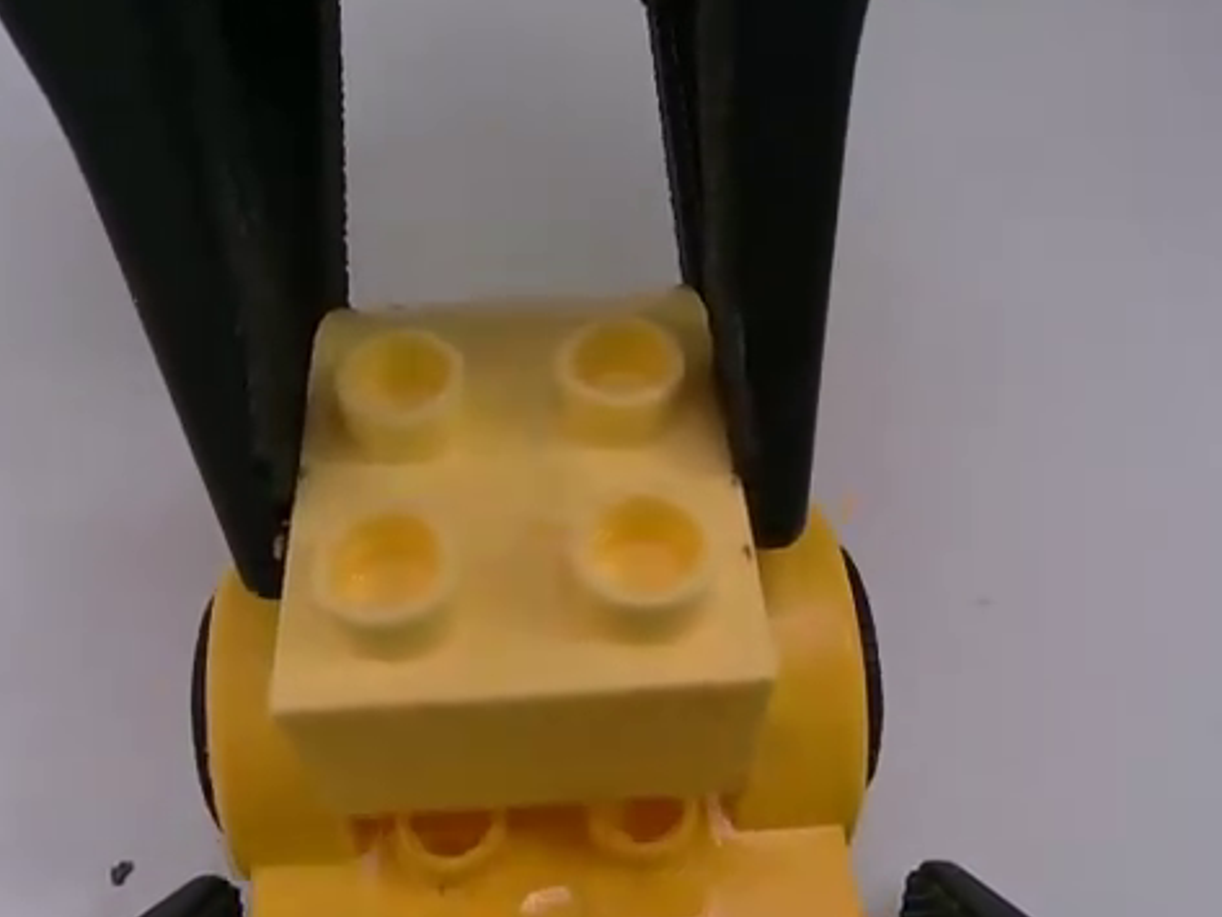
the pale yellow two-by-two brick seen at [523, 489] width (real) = 3.2 centimeters
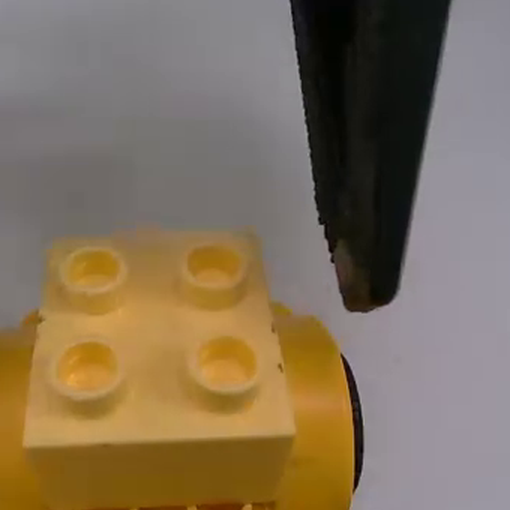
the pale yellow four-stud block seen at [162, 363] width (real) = 3.2 centimeters
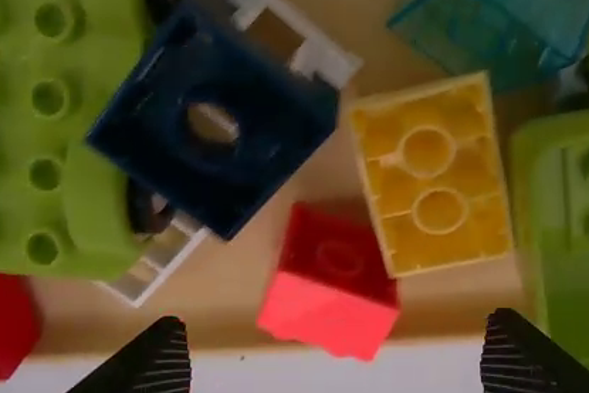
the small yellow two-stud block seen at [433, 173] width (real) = 3.2 centimeters
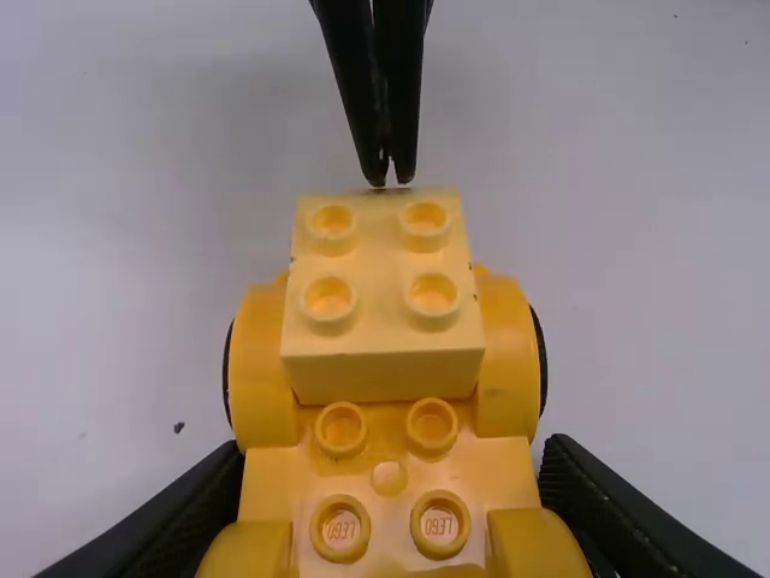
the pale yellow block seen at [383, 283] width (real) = 3.3 centimeters
